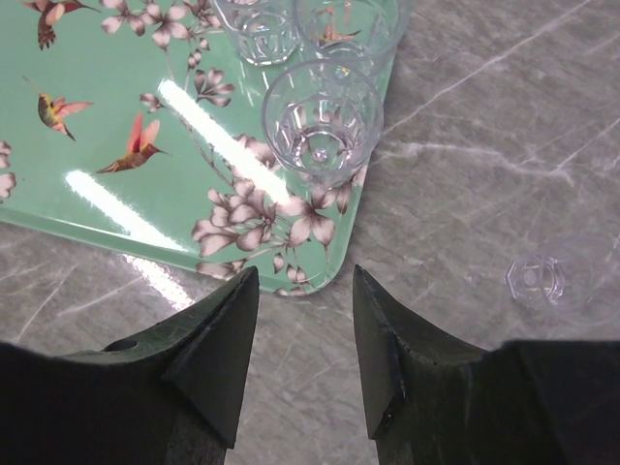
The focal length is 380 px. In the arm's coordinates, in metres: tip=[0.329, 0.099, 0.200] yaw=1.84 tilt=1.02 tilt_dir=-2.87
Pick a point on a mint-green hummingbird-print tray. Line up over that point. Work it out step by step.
Mint-green hummingbird-print tray: pixel (104, 167)
Going straight down, the gripper lands at: (316, 282)
Offset right in the picture ≈ -0.195 m
Offset up in the picture ≈ 0.106 m
Picture right, in the arm's axes = (cos(yaw), sin(yaw)) = (cos(1.84), sin(1.84)) = (-0.266, 0.964)
Picture up, in the arm's axes = (-sin(yaw), cos(yaw)) = (-0.964, -0.266)
Move = offset right * picture right + offset up * picture up = -0.195 * (-0.266, 0.964) + 0.106 * (-0.964, -0.266) = (-0.050, -0.216) m
New position = tip + move = (0.329, 0.099) + (-0.050, -0.216) = (0.279, -0.117) m
Distance to move = sqrt((-0.050)^2 + (-0.216)^2) = 0.222 m
Already lined up (within 0.02 m)? 0.222 >= 0.02, so no
